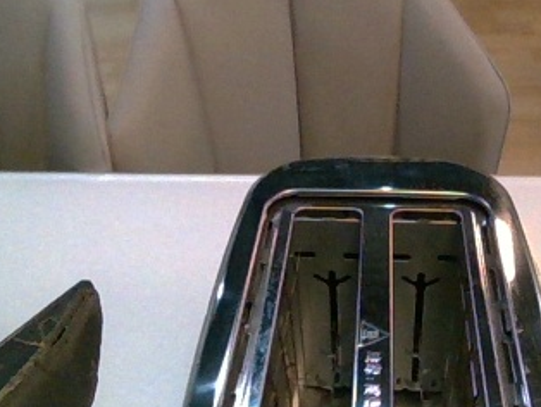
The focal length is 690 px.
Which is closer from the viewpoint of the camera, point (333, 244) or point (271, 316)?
point (271, 316)

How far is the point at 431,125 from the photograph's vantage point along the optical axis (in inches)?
33.75

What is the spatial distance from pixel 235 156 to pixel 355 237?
1.738 ft

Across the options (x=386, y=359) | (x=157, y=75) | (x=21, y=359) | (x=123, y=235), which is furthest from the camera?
(x=157, y=75)

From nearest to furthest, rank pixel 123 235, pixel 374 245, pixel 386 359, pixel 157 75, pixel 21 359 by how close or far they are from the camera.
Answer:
pixel 21 359 < pixel 386 359 < pixel 374 245 < pixel 123 235 < pixel 157 75

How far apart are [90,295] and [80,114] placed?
71.7cm

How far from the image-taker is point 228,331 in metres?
0.305

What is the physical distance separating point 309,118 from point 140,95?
0.746 feet

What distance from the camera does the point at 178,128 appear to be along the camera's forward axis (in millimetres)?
833

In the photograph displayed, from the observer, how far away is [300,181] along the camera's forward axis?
15.10 inches

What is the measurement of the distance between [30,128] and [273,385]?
655 millimetres

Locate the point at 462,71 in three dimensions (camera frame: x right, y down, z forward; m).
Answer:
(0.235, -0.161, 0.817)

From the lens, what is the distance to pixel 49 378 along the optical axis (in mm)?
86

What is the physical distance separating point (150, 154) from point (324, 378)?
42.6 cm

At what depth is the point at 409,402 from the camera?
1.479ft

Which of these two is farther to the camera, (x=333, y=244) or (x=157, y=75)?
(x=157, y=75)

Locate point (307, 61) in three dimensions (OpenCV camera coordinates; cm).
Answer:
(4.9, -18.5, 88.1)

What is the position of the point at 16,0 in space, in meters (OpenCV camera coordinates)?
(-0.303, -0.242, 0.827)

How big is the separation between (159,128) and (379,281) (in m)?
0.539

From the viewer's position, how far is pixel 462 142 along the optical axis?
0.842 metres

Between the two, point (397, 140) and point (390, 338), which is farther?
point (397, 140)

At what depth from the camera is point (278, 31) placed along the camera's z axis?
0.871m

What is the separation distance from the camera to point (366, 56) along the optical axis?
0.865 m
